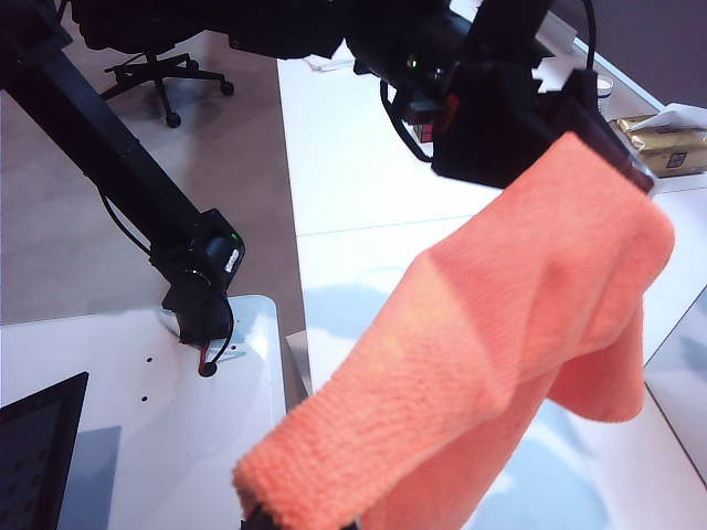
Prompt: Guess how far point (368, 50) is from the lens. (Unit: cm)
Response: It's 32.0 cm away.

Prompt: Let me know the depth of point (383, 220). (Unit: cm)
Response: 73.9 cm from the camera.

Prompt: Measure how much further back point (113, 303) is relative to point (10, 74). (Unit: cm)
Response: Something like 128.4 cm.

